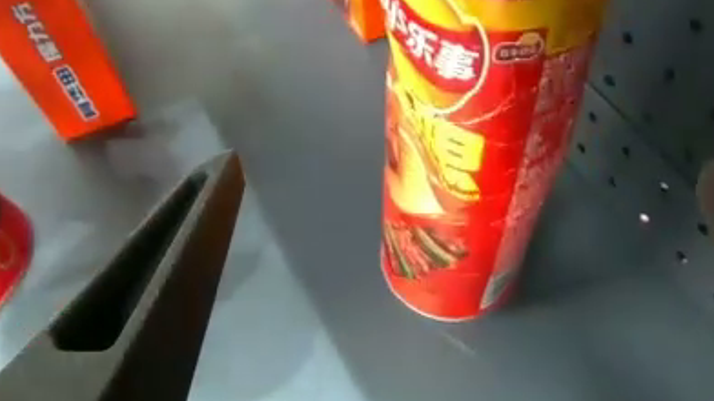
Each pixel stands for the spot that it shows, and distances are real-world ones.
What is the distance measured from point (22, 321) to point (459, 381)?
20.3 centimetres

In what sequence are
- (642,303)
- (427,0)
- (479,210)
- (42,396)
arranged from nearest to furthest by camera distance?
(42,396) < (427,0) < (479,210) < (642,303)

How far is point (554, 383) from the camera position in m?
0.269

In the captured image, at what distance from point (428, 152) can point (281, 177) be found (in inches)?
6.72

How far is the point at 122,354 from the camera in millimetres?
80

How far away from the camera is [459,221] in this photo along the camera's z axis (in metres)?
0.201

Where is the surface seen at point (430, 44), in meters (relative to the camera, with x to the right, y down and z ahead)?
(0.019, -0.038, 0.146)

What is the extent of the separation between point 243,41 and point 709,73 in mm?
285

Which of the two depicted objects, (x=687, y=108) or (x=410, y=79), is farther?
(x=687, y=108)

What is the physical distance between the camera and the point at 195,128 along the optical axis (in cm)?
36.1

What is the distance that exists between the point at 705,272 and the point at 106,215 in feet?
0.987

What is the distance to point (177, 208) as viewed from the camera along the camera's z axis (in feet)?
0.353

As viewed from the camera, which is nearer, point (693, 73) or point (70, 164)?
point (693, 73)

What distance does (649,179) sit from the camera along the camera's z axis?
0.272 meters

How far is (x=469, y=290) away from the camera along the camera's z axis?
24.8cm

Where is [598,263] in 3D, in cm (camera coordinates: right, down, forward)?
(12.7, 3.3, 30.1)

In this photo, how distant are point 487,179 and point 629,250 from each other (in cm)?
16.6

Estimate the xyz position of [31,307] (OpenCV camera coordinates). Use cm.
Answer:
(-15.0, 5.0, 30.2)

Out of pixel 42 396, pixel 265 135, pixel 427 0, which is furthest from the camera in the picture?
pixel 265 135

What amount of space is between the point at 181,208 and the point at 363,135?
251 mm

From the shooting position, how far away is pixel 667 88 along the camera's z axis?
0.774ft

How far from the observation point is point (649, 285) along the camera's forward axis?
29.3 centimetres

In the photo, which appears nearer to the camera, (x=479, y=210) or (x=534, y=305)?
(x=479, y=210)
